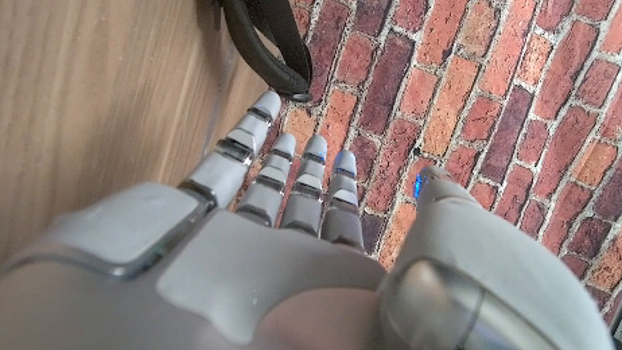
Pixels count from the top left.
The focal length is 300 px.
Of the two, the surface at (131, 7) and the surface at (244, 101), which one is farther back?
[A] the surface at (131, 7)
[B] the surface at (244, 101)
B
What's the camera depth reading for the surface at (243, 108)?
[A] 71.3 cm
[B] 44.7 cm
B
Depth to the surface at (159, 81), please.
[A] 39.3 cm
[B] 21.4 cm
B
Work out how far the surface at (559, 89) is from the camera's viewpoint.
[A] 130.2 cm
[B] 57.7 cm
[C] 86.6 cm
B
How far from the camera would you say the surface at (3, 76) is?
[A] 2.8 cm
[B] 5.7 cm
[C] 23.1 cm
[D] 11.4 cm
D
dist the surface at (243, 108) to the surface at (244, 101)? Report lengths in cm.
1.0 cm
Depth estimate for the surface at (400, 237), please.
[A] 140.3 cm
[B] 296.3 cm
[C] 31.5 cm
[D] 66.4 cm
D
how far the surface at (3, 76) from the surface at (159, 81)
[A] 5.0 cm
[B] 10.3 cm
B
